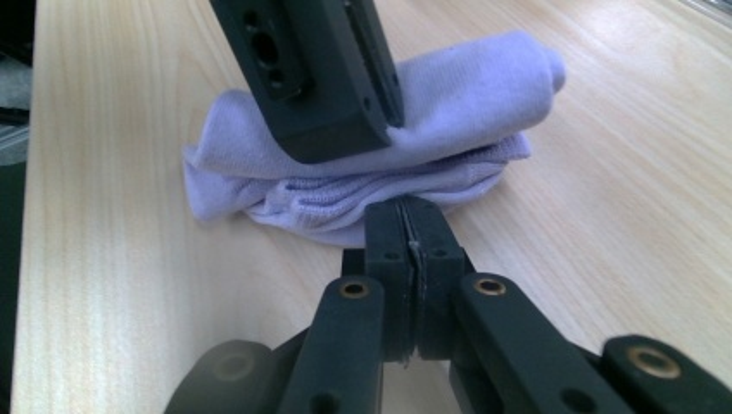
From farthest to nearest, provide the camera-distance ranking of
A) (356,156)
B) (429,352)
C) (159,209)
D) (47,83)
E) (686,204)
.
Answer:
(47,83), (159,209), (686,204), (356,156), (429,352)

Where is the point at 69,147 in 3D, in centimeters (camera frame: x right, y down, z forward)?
(-12.3, -2.5, 15.5)

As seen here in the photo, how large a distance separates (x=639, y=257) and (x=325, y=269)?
0.293 ft

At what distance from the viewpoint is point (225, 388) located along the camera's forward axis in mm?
49

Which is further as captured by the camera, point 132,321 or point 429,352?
point 132,321

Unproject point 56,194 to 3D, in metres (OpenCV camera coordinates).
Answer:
(-0.119, -0.005, 0.143)

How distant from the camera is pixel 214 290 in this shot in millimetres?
114

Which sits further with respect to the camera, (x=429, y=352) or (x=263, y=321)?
(x=263, y=321)

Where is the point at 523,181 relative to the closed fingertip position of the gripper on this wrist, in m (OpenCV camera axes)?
(0.042, -0.014, 0.009)

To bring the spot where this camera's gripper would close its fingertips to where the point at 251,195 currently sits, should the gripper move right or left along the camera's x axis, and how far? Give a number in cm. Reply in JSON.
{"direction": "left", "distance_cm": 4.2}

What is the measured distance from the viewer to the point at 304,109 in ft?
0.24

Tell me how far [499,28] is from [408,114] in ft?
0.34

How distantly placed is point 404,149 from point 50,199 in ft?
0.46

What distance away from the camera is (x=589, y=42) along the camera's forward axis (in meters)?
0.15

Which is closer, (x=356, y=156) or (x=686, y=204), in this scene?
(x=356, y=156)

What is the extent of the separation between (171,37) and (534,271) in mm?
196

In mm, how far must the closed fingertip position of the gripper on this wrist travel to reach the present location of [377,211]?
27

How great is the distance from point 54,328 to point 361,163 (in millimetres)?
109

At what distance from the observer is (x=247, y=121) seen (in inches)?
3.55

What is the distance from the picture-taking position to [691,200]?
0.366 ft

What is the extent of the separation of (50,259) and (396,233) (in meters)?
0.13

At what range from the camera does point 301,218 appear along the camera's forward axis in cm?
9.4

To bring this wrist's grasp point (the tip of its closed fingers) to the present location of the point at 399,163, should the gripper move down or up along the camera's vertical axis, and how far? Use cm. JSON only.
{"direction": "up", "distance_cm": 1.7}

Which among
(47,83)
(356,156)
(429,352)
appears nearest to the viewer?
(429,352)

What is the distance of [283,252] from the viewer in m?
0.12

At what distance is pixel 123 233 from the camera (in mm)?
130

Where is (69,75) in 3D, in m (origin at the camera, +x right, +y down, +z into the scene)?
(-0.144, -0.064, 0.182)
